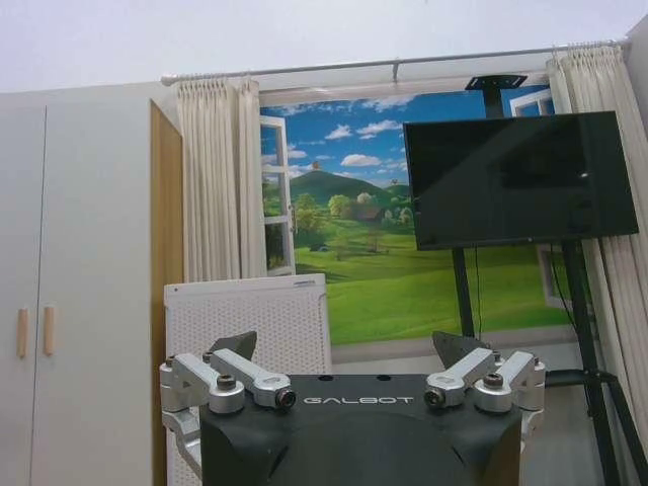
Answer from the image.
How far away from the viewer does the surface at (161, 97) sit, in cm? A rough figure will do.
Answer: The camera is 204 centimetres from the surface at (161, 97).
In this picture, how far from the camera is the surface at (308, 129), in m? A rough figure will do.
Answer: About 2.01 metres from the camera.
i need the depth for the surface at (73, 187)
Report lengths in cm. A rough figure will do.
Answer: 145 centimetres or so.
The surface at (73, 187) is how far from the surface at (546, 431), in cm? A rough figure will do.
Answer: approx 214 centimetres
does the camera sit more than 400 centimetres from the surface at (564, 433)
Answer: no
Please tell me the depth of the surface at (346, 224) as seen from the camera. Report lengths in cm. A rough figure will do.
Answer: Somewhere near 193 centimetres.
